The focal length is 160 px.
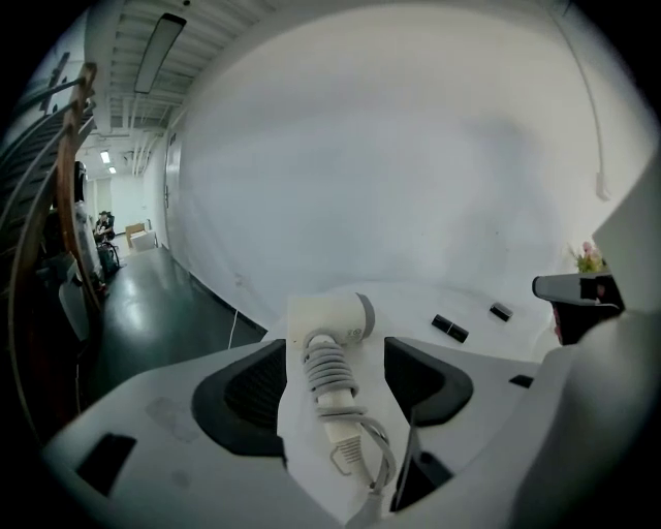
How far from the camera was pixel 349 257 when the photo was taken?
1.914 ft

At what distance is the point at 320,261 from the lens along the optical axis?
0.644m

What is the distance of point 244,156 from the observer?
68.0 cm

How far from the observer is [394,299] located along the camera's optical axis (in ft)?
1.175

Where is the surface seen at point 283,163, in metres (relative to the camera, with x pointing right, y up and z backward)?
(-0.217, 0.434, -0.596)

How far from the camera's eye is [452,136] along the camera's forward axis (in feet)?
1.073

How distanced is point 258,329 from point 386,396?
110.6 cm

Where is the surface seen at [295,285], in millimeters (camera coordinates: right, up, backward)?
(-181, -109, -735)

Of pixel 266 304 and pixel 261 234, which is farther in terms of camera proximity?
pixel 266 304

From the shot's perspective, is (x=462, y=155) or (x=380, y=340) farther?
(x=462, y=155)

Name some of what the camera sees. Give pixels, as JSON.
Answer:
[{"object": "white hair dryer", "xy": [328, 332]}]

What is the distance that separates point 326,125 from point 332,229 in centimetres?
41.0

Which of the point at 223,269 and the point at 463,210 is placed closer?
the point at 463,210

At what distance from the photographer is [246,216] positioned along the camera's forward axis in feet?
2.545

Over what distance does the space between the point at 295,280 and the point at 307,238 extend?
8.56 inches

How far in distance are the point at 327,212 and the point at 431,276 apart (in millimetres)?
432

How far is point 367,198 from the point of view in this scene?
49.9 centimetres

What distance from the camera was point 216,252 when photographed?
3.356ft
